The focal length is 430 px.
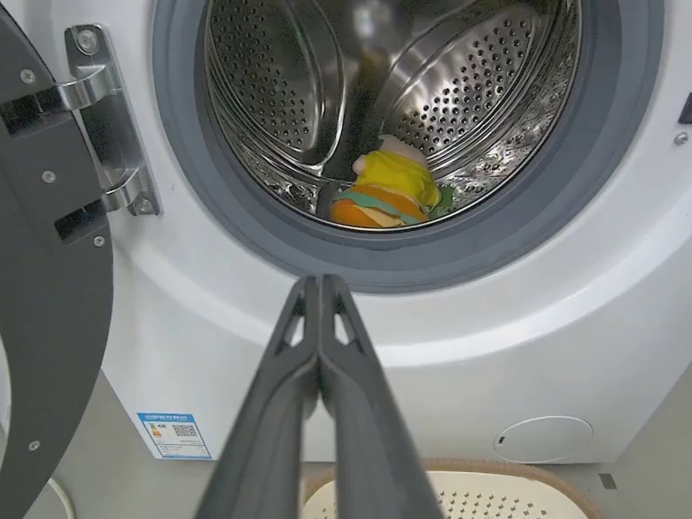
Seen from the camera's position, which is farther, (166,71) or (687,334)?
(687,334)

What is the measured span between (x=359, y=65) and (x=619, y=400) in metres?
0.544

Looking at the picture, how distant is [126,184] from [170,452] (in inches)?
15.83

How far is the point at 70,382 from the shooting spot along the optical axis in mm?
305

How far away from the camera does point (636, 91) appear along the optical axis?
0.286 m

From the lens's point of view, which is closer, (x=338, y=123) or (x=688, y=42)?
(x=688, y=42)

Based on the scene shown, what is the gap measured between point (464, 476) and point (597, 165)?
319mm

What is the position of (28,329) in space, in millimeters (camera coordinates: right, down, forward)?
(-205, 45, 264)

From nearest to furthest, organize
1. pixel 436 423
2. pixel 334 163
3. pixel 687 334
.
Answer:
pixel 687 334
pixel 436 423
pixel 334 163

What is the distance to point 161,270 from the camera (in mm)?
377

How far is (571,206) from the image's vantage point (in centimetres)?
34.4

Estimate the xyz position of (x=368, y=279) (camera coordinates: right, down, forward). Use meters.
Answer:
(0.019, 0.019, 0.393)

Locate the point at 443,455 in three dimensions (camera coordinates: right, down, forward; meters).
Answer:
(0.121, 0.248, 0.542)

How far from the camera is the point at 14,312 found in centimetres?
25.3

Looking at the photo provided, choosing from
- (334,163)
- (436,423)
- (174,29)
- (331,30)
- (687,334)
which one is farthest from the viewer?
(334,163)

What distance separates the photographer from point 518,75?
63.7 cm

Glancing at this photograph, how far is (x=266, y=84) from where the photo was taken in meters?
0.657

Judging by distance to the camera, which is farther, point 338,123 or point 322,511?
point 338,123

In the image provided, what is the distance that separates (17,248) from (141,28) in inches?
6.24

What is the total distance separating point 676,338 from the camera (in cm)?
40.4

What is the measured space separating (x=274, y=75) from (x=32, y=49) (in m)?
0.456

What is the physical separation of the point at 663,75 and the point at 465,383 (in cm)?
31.2

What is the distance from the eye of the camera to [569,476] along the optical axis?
570 mm
